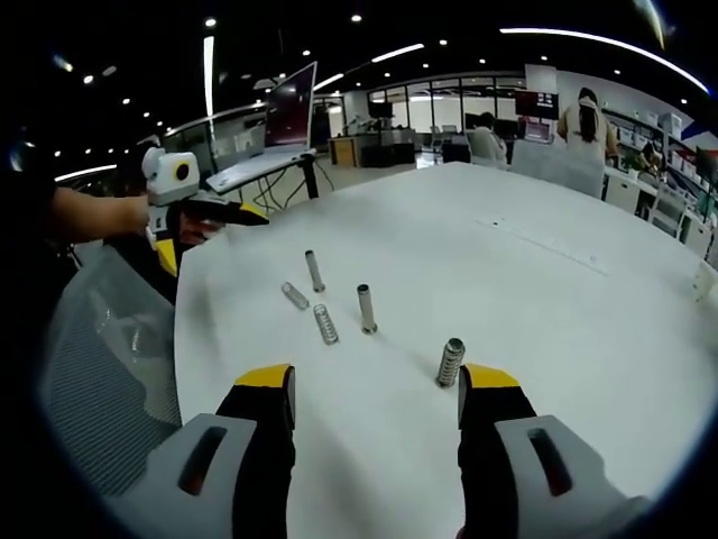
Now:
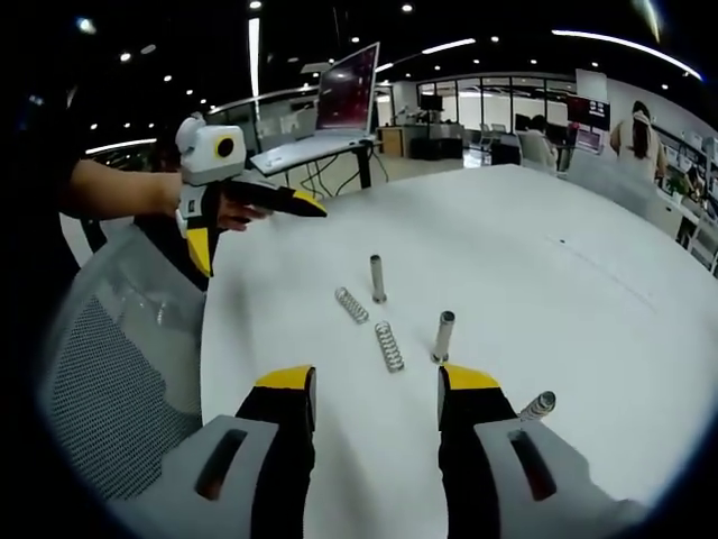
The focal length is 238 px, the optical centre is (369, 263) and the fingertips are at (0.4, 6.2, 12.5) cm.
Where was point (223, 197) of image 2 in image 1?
[183, 215]
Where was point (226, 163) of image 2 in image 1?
[183, 185]
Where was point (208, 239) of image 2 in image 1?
[174, 249]
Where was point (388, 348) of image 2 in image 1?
[325, 326]
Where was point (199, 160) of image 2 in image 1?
[161, 183]
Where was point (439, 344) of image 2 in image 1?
[364, 315]
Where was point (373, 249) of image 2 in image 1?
[310, 247]
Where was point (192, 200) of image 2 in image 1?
[158, 218]
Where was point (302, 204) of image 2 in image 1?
[247, 215]
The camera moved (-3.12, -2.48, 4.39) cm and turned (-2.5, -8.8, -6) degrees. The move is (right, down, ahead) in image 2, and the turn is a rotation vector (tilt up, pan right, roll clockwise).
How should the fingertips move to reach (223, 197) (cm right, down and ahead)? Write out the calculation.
Same point in image 1: (183, 215)
Lens distortion: too large to triangulate
Depth by eye ≈ 24.2 cm
Right of the camera ≈ -17.7 cm
Down from the camera ≈ -8.1 cm
Offset = (right, down, depth) - fingertips = (-17.7, -8.1, 24.2) - (0.4, 6.2, 12.5) = (-18.1, -14.3, 11.7) cm
Is that point where the fingertips would close? no
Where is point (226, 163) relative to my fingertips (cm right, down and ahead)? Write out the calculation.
Same point in image 1: (183, 185)
Lens distortion: too large to triangulate
Depth by eye ≈ 18.3 cm
Right of the camera ≈ -13.7 cm
Down from the camera ≈ -9.6 cm
Offset = (right, down, depth) - fingertips = (-13.7, -9.6, 18.3) - (0.4, 6.2, 12.5) = (-14.1, -15.8, 5.8) cm
Is that point where the fingertips would close? no
